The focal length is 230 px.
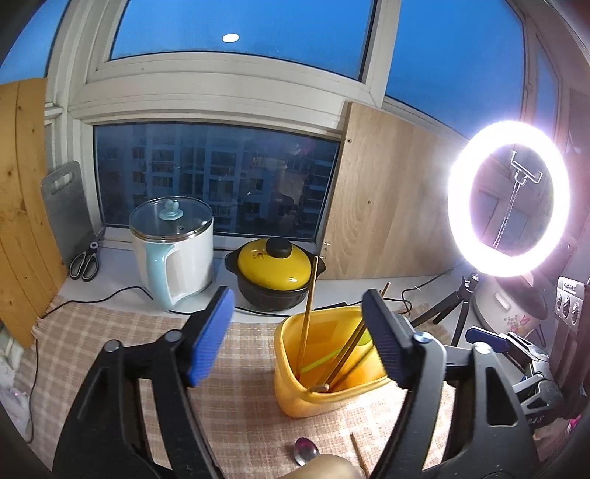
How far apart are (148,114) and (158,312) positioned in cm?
39.5

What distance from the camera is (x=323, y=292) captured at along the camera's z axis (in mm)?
511

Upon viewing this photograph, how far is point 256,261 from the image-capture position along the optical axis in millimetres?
407

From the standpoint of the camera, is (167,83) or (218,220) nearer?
(167,83)

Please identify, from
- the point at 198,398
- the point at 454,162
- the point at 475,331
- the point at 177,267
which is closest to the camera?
the point at 475,331

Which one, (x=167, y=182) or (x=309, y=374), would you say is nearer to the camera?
(x=309, y=374)

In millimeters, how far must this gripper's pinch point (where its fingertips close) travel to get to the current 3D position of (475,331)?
214

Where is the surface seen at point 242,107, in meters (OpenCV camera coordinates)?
(-0.102, -0.239, 0.377)

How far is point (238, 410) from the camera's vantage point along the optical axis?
24.1 cm

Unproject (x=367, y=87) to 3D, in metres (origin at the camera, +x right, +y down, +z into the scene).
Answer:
(0.154, -0.316, 0.401)

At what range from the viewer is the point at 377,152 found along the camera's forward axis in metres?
0.44

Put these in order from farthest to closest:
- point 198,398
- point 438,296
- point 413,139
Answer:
1. point 438,296
2. point 413,139
3. point 198,398

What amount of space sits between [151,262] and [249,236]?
1.045ft

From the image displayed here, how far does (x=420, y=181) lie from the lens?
496 millimetres

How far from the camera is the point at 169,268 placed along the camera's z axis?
32.9 centimetres

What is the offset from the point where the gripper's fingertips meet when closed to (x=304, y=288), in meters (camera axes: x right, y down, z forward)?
(0.017, 0.067, 0.277)

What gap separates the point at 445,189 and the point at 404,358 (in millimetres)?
615

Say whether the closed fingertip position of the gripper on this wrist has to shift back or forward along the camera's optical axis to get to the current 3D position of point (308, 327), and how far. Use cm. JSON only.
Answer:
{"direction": "forward", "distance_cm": 14.2}

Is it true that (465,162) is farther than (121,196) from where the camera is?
No

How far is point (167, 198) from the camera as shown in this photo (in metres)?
0.43

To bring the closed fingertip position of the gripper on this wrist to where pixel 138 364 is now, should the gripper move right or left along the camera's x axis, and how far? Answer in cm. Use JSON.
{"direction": "left", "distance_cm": 5.8}

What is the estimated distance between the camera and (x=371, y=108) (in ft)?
1.33

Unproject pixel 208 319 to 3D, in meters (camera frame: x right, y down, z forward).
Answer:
(-0.036, 0.035, 0.083)

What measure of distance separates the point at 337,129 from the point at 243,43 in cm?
27.7

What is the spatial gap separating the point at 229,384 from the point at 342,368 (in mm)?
169

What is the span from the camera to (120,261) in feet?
1.41

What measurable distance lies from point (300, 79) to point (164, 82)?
269mm
